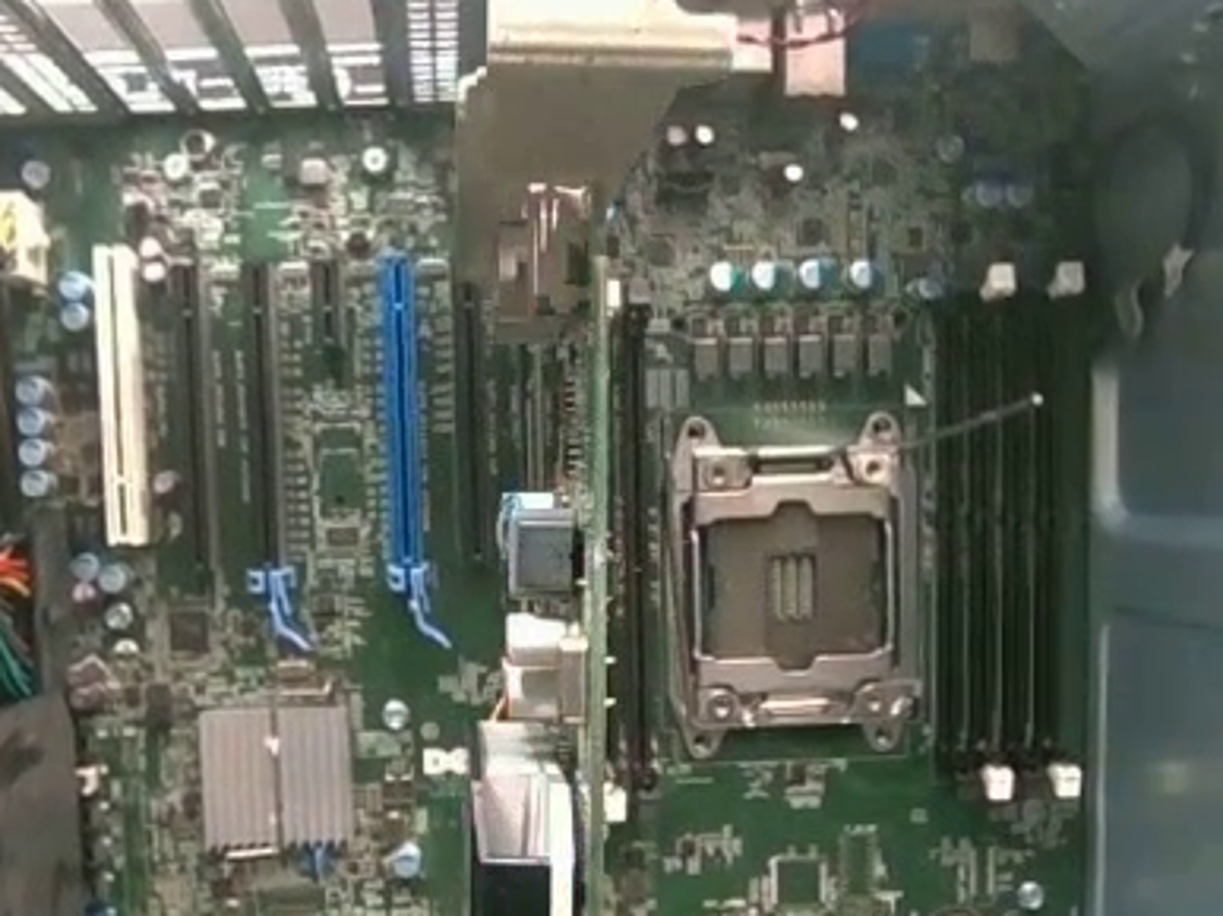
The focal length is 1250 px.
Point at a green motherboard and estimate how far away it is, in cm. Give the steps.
Pixel: (829, 396)
Edge pixels: (77, 564), (1081, 525)
Size in the image = √((1081 - 77)² + (564 - 525)²) = 1005 px
Physical size ≈ 30.2 cm
Distance = focal length × physical size / size in the image = 1250 × 30.2 / 1005 = 37.6 cm
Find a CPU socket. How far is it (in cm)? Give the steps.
Pixel: (794, 557)
Edge pixels: (790, 446), (799, 724)
Size in the image = √((799 - 790)² + (724 - 446)²) = 278 px
Physical size ≈ 8.4 cm
Distance = focal length × physical size / size in the image = 1250 × 8.4 / 278 = 37.8 cm
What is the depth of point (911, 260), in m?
0.37
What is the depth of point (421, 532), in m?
0.37
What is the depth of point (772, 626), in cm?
37.6
